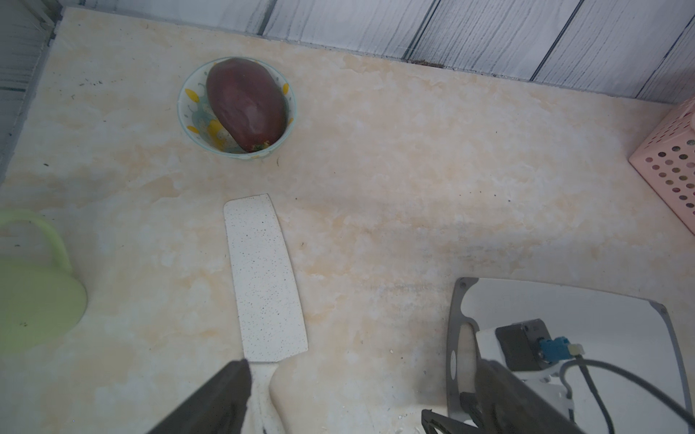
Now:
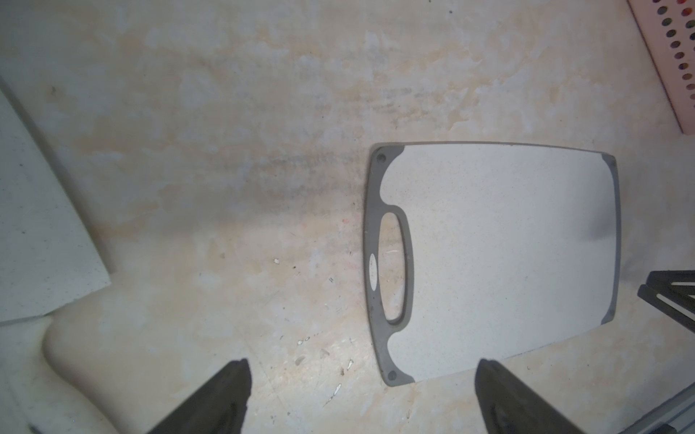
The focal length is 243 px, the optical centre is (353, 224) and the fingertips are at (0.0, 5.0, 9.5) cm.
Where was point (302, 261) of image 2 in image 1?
[407, 355]
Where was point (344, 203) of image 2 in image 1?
[437, 317]
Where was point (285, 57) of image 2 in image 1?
[409, 228]
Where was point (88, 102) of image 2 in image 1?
[314, 249]
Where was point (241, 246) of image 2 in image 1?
[372, 338]
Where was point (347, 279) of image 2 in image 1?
[435, 374]
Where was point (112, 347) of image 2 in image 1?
[296, 390]
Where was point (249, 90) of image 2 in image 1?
[388, 245]
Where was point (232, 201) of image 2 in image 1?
[371, 308]
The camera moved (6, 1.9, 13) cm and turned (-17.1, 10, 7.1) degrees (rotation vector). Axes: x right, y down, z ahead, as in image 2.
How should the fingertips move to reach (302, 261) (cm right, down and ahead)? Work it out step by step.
Same point in image 1: (407, 355)
Lens distortion: small
With the camera's turn undone = (407, 355) rotated by (17.1, -10, -7.1) degrees = (370, 266)
Shift in x = 370 − 302 = 68 px
Pixels from centre = 370 − 353 = 17 px
Depth = (focal length × move right − pixels from centre × move ahead) ÷ shift = (243 × 6 − 17 × 13) ÷ 68 = (1458 − 221) ÷ 68 = 1237 ÷ 68 = 18.2 cm
Right of the camera ≈ -3.8 cm
Down from the camera ≈ 2.6 cm
From the fingertips = (right, down, depth) − fingertips = (-3.8, 2.6, 18.2) − (0.0, 5.0, 9.5) = (-3.8, -2.4, 8.7) cm
Between the fingers? no
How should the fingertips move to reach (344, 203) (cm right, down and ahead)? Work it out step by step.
Same point in image 1: (437, 317)
Lens distortion: small
With the camera's turn undone = (437, 317) rotated by (17.1, -10, -7.1) degrees = (394, 231)
Shift in x = 394 − 344 = 50 px
Pixels from centre = 394 − 353 = 41 px
Depth = (focal length × move right − pixels from centre × move ahead) ÷ shift = (243 × 6 − 41 × 13) ÷ 50 = (1458 − 533) ÷ 50 = 925 ÷ 50 = 18.5 cm
Right of the camera = (x − centre x) × depth ÷ focal length = (344 − 353) × 18.5 ÷ 243 = -0.7 cm
Down from the camera = (y − centre y) × depth ÷ focal length = (203 − 224) × 18.5 ÷ 243 = -1.6 cm
From the fingertips = (right, down, depth) − fingertips = (-0.7, -1.6, 18.5) − (0.0, 5.0, 9.5) = (-0.7, -6.6, 9.0) cm
Between the fingers? no
